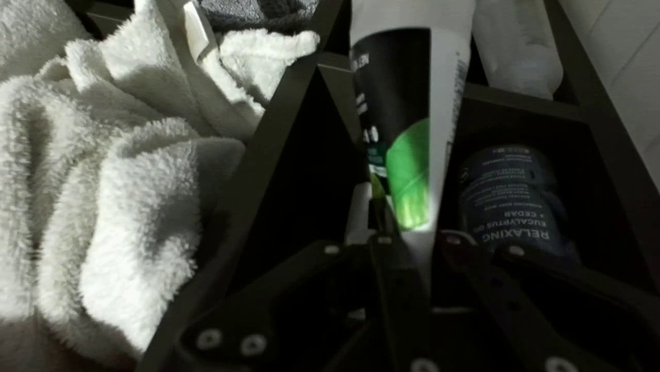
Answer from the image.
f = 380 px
Along the viewing direction, how far away is point (252,199)?
(1) 312 mm
(2) 182 mm
-> 2
Which of the translucent bottle at (521,57) and the dark blue bottle at (508,201) is the camera farther from?
(1) the dark blue bottle
(2) the translucent bottle
-> 2
Is point (202,59) more distant from the camera than 400 mm?
(1) Yes
(2) No
-> 2
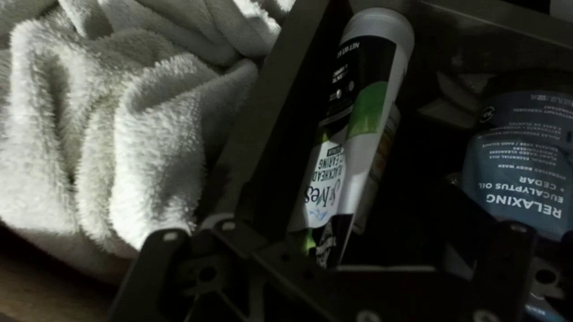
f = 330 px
Along the viewing direction, how far away is the fluffy pale towel at (147,143)?
(1) 68 mm
(2) 32 mm
(3) 146 mm
-> 3
Which of the blue-grey body wash bottle at (519,166) and point (76,167) is the camera farther from?
(1) the blue-grey body wash bottle at (519,166)
(2) point (76,167)
-> 1
Is the dark container at (268,103) more distant from the camera than 100 mm?
(1) Yes
(2) No
-> 1
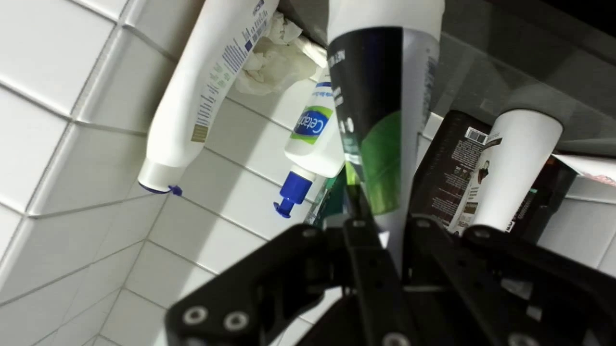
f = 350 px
Along the viewing direction, how far away is point (484,13)?
(1) 183 mm
(2) 267 mm
-> 2
Which of point (514,24) and the held tube at (375,96) is the camera farther from?
(1) the held tube at (375,96)
(2) point (514,24)
-> 2
Is point (429,266) more distant from the camera than 50 mm?
(1) Yes
(2) No
-> 1
